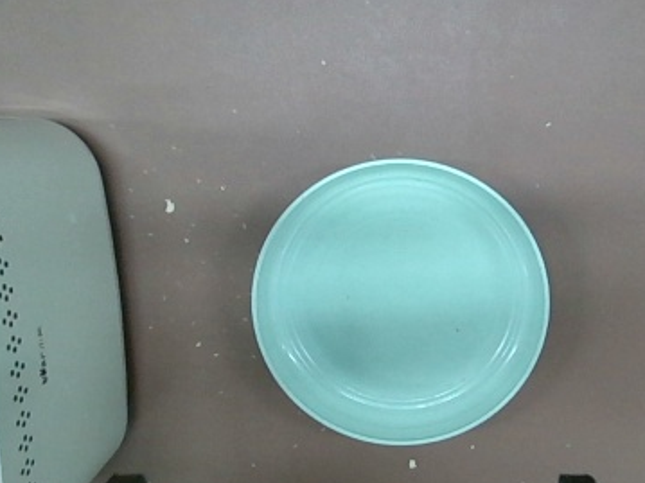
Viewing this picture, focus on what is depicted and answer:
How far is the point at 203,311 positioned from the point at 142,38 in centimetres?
19.0

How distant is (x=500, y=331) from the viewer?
1.551 feet

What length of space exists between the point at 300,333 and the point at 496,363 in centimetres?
13.7

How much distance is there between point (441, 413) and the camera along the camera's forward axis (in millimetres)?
485

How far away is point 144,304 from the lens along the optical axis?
0.509 meters

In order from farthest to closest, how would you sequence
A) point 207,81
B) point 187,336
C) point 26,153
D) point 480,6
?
1. point 187,336
2. point 207,81
3. point 480,6
4. point 26,153

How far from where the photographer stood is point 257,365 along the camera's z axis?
509 mm

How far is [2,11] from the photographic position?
18.91 inches

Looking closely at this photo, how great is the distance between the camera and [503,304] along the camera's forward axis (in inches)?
18.46

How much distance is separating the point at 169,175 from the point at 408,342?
0.201 meters

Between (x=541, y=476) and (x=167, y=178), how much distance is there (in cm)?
34.4

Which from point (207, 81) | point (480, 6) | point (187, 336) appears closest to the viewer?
point (480, 6)

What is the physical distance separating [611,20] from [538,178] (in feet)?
0.375

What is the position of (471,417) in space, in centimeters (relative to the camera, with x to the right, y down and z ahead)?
(10.4, 12.3, 47.9)

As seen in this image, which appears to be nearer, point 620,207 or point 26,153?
point 26,153

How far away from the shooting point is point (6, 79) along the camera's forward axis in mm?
489

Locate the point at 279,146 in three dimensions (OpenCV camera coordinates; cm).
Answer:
(-2.8, -6.5, 47.7)

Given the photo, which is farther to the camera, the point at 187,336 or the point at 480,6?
the point at 187,336

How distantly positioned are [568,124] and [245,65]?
0.220 metres

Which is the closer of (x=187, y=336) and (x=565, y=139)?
(x=565, y=139)

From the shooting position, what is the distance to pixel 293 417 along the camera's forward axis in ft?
1.688

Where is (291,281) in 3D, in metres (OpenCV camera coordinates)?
(-0.020, 0.027, 0.480)

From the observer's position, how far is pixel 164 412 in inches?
20.62
